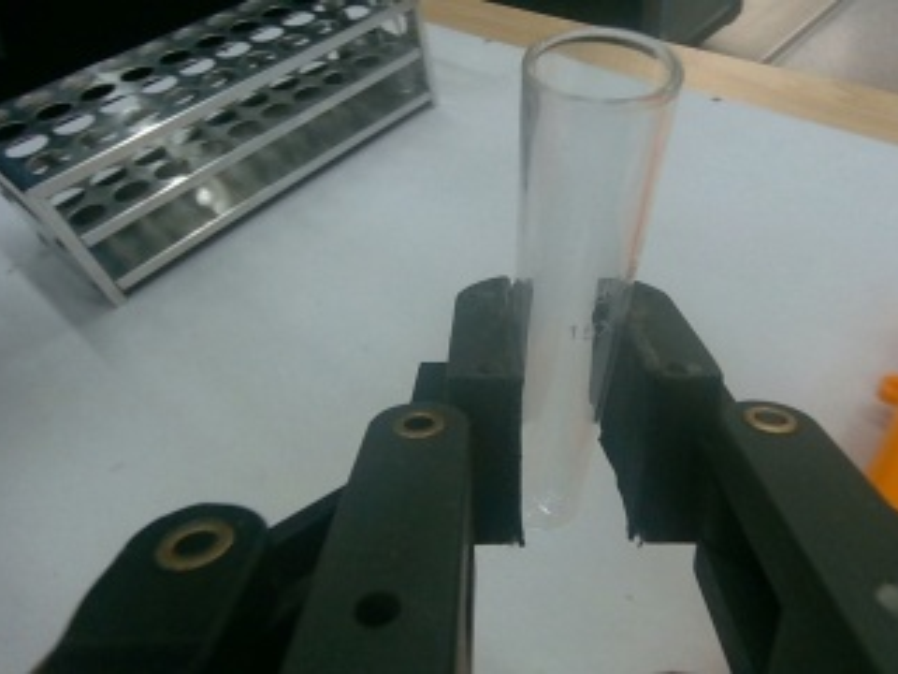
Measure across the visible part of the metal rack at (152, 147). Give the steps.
True size ≈ 24.1 cm
Edges: (31, 215), (425, 51)
Apparent size = √((425 − 31)² + (215 − 51)²) = 427 px
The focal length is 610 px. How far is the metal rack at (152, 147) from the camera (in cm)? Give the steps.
Distance = focal length × true size / apparent size = 610 × 24.1 / 427 = 34.4 cm
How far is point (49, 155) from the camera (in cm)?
28.7
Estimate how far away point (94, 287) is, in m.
0.329
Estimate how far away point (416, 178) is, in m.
0.371
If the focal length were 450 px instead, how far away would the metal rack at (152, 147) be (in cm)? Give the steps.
Distance = focal length × true size / apparent size = 450 × 24.1 / 427 = 25.4 cm
